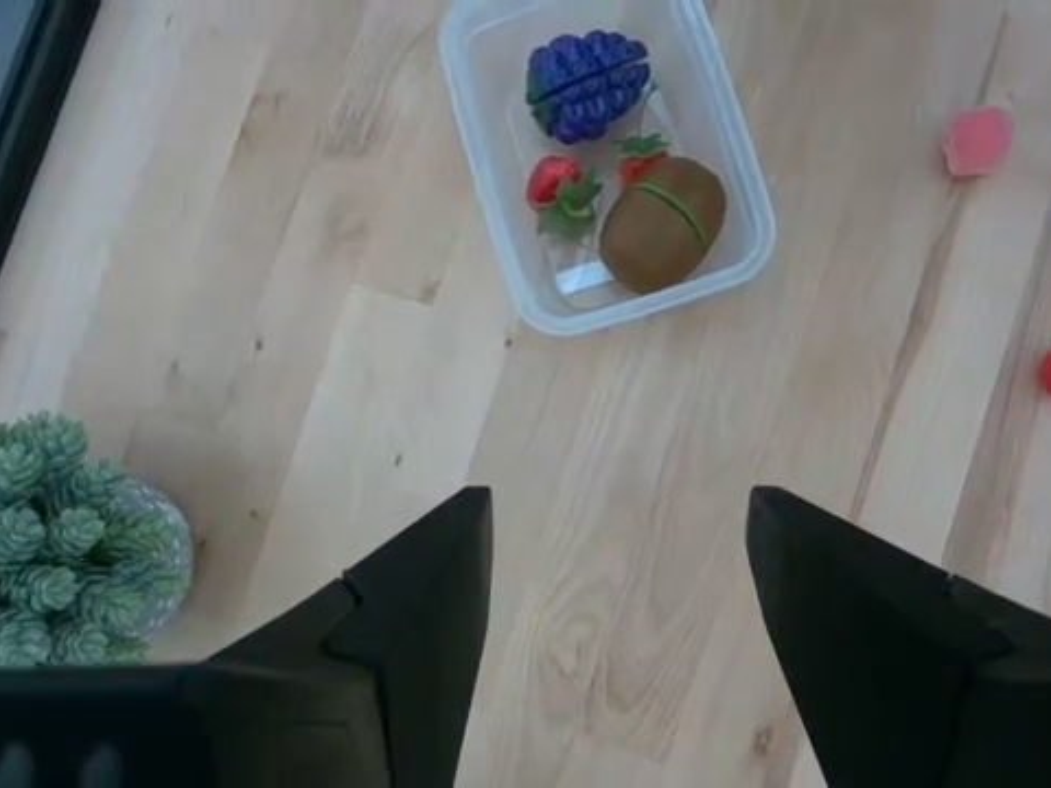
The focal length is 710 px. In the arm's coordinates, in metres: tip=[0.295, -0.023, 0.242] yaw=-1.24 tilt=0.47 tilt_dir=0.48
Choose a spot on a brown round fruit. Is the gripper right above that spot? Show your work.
Brown round fruit: pixel (662, 219)
Where the gripper would land: (621, 495)
Offset right in the picture: about 0.020 m
Offset up in the picture: about 0.123 m
Picture right, in the arm's axes = (cos(yaw), sin(yaw)) = (cos(-1.24), sin(-1.24)) = (0.325, -0.946)
Picture up, in the arm's axes = (-sin(yaw), cos(yaw)) = (0.946, 0.325)
Move = offset right * picture right + offset up * picture up = 0.020 * (0.325, -0.946) + 0.123 * (0.946, 0.325) = (0.123, 0.021) m
Target = tip + move = (0.295, -0.023) + (0.123, 0.021) = (0.418, -0.002) m
Length of the move = sqrt(0.123^2 + 0.021^2) = 0.125 m
Lined up (within 0.02 m)? 0.125 >= 0.02, so no
